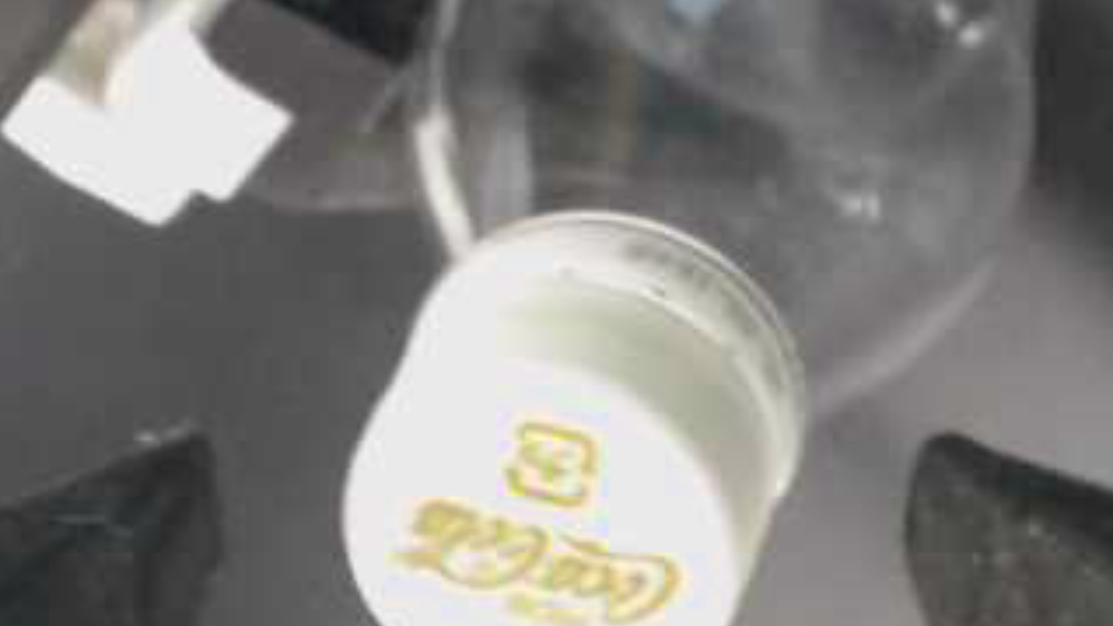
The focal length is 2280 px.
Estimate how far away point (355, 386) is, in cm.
39.9
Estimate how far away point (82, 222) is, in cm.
39.5
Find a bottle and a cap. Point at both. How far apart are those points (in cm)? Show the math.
Bottle: at (729, 96), depth: about 21.7 cm
Cap: at (579, 452), depth: about 16.5 cm
Gap in the image plane: about 3.7 cm
Depth gap = 21.7 - 16.5 = 5.2 cm
Total distance = sqrt(gap in the image plane^2 + depth gap^2) = sqrt(3.7^2 + 5.2^2) = 6.4 cm
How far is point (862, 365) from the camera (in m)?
0.221
